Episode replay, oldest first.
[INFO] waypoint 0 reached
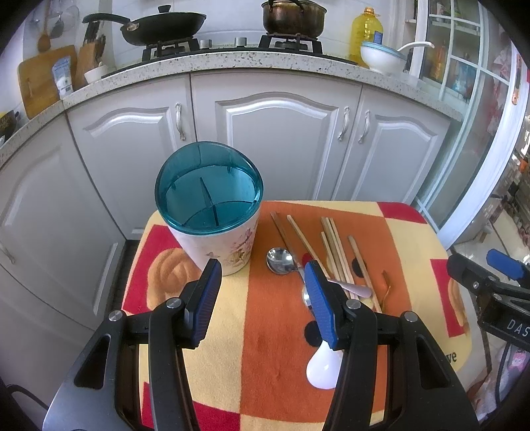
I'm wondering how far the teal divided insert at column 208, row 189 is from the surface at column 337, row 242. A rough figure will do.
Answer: 22cm
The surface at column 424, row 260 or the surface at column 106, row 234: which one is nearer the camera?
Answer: The surface at column 424, row 260
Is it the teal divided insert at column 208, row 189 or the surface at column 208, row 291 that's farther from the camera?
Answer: The teal divided insert at column 208, row 189
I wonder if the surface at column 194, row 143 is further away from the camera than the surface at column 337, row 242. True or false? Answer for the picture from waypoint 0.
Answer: False
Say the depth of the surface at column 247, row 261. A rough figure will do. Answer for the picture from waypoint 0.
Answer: 29cm
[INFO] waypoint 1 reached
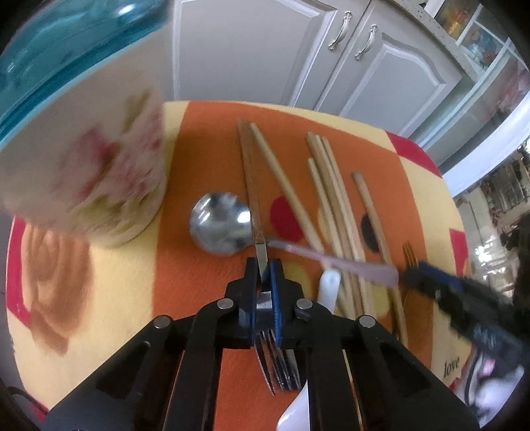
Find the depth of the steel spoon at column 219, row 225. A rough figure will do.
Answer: 12cm
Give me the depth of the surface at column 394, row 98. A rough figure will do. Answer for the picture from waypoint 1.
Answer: 43cm
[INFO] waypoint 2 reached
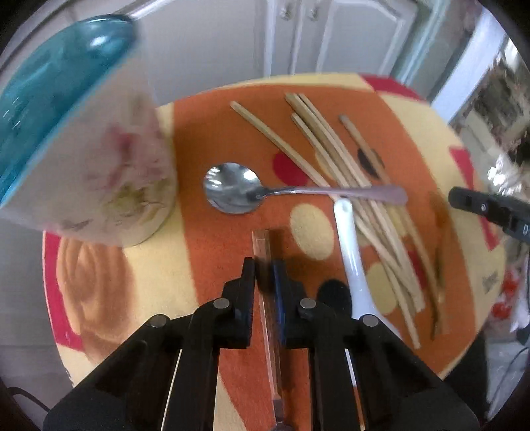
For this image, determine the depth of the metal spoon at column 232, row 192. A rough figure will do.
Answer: 13cm
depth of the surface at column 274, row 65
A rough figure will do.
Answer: 41cm
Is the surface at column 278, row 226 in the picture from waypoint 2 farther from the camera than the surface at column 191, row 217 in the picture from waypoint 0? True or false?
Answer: False
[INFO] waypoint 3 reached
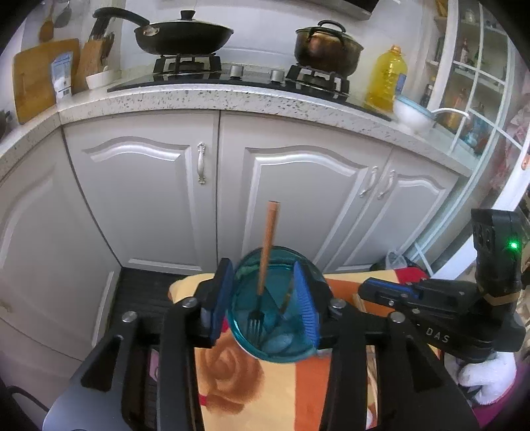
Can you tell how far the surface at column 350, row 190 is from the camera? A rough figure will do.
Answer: 54cm
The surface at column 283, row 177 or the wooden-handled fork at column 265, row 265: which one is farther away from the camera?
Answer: The surface at column 283, row 177
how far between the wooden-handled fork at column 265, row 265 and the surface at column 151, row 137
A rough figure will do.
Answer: 38cm
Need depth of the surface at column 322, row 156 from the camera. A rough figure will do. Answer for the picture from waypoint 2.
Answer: 16cm
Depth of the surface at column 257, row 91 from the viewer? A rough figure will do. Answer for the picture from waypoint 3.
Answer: 33cm
